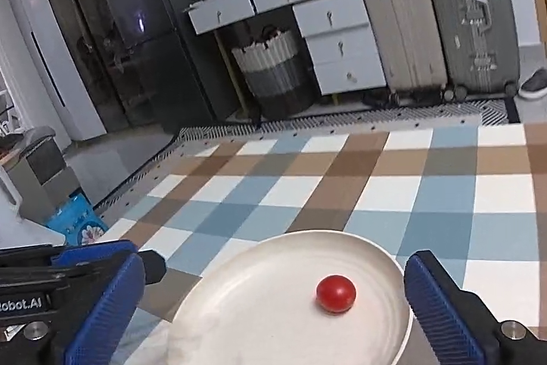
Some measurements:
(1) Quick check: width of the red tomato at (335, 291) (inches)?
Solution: 1.2
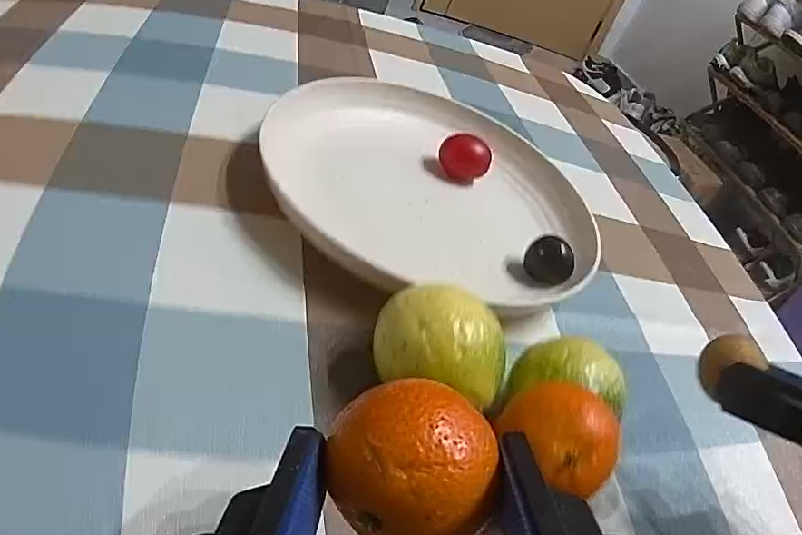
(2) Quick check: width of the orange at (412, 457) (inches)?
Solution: 1.4
